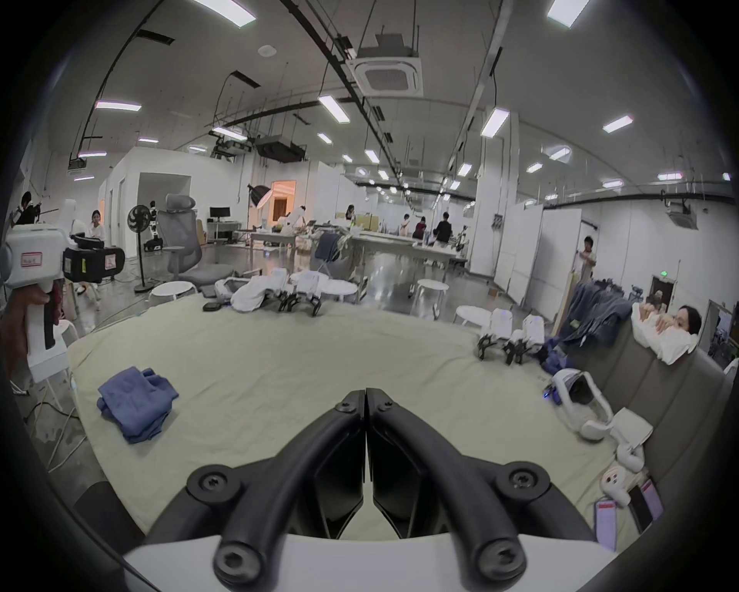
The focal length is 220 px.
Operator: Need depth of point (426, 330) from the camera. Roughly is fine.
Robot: Roughly 37 inches from the viewpoint.
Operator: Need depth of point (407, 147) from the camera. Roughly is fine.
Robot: Roughly 253 inches from the viewpoint.
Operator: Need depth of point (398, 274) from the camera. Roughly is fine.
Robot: Roughly 189 inches from the viewpoint.
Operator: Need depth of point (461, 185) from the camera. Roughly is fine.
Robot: Roughly 256 inches from the viewpoint.
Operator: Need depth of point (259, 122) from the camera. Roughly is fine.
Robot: Roughly 206 inches from the viewpoint.
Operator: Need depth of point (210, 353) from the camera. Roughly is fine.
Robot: Roughly 22 inches from the viewpoint.
